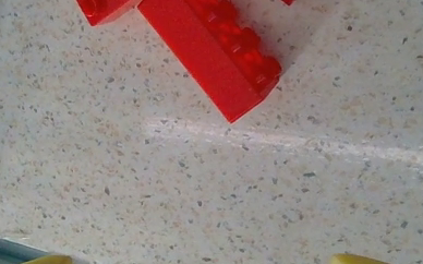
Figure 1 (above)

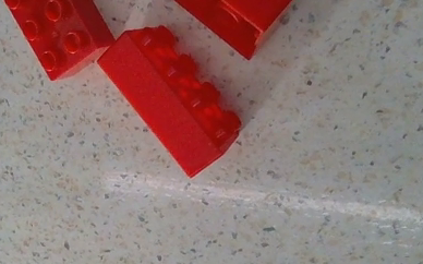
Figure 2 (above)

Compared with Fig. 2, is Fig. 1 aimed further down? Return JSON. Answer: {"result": "yes"}
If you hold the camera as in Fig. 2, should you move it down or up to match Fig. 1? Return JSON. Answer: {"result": "down"}
